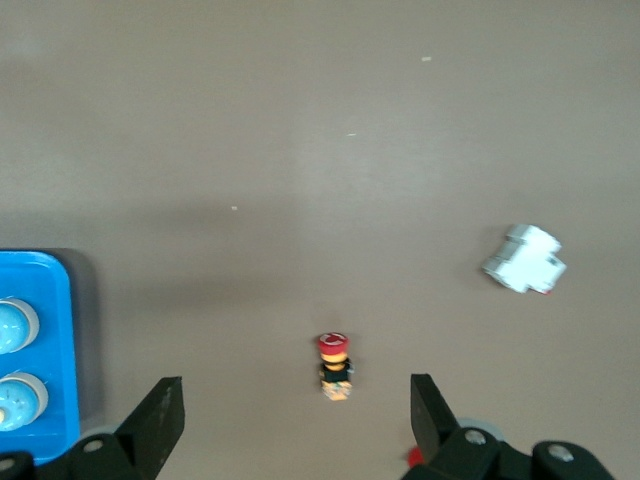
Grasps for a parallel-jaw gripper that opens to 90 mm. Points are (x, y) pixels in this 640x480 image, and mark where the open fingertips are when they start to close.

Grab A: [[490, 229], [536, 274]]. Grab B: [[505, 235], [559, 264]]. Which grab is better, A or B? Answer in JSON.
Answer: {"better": "B", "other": "finger_hits_object"}

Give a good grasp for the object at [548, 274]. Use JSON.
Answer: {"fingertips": [[497, 248], [532, 295]]}

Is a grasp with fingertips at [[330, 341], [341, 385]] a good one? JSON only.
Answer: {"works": false, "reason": "too_narrow"}

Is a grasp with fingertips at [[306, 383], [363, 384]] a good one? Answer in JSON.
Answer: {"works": true}

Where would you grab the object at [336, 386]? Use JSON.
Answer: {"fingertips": [[312, 366], [359, 361]]}

